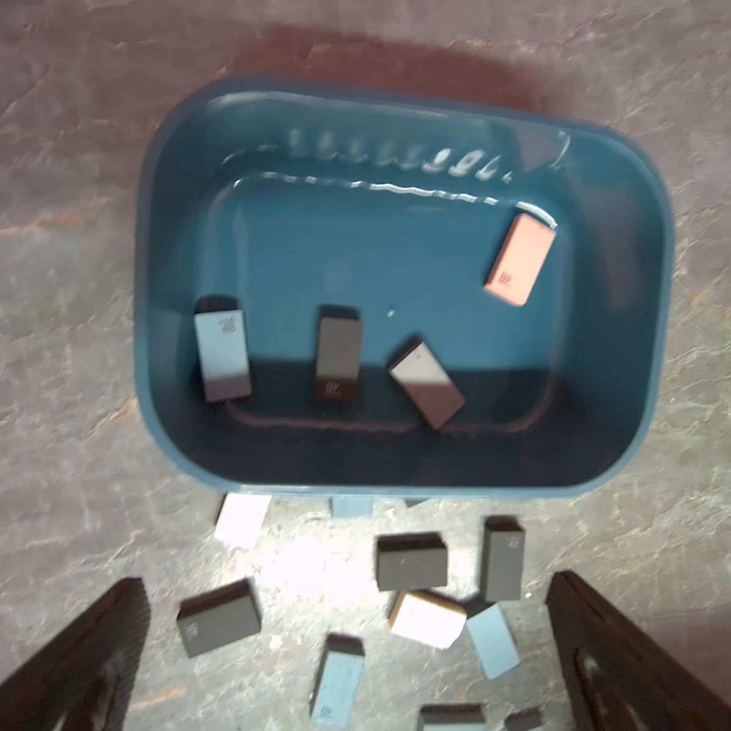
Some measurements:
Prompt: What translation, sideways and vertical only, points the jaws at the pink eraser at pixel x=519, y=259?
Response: right 101 millimetres / up 30 millimetres

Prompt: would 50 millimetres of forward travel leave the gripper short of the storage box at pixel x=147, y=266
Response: yes

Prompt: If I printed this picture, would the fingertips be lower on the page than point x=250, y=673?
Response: no

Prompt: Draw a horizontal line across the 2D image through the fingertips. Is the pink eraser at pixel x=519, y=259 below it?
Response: no

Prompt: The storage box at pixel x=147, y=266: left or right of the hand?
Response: left

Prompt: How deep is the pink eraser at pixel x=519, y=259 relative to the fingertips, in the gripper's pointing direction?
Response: 179 millimetres

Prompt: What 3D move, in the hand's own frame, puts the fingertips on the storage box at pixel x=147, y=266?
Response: left 81 millimetres / up 46 millimetres / forward 103 millimetres

